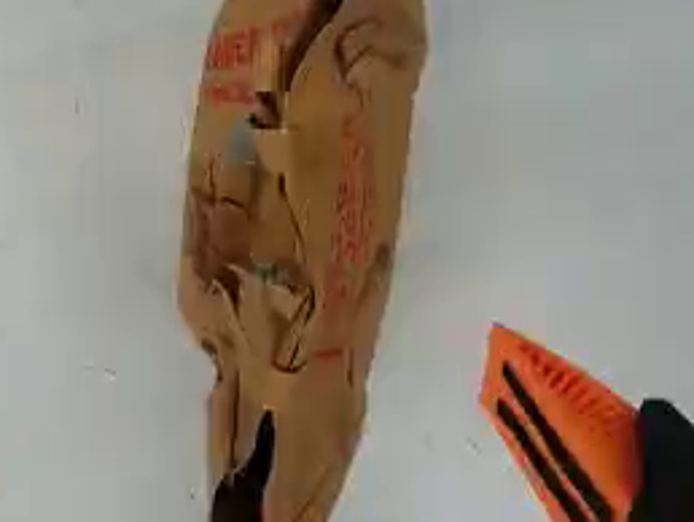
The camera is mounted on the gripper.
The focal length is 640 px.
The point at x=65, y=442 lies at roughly 609 millimeters from the camera.
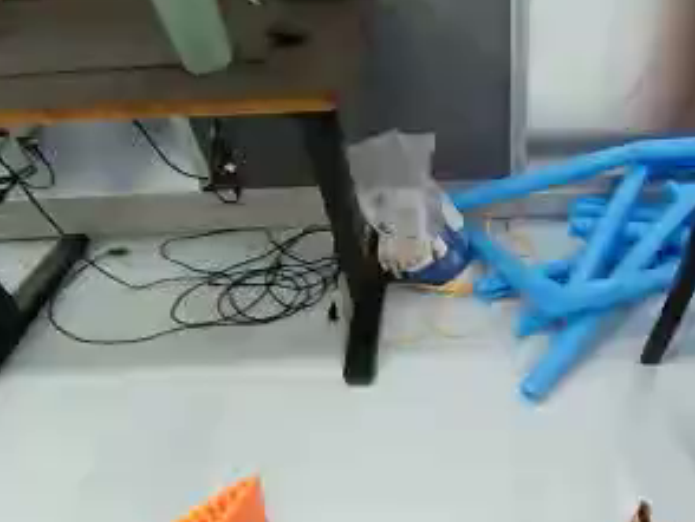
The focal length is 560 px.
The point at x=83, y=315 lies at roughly 1637 millimeters from the camera.
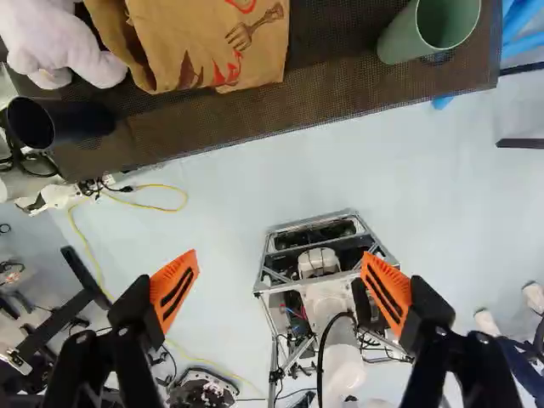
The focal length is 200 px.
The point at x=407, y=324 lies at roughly 115 millimeters from the camera.
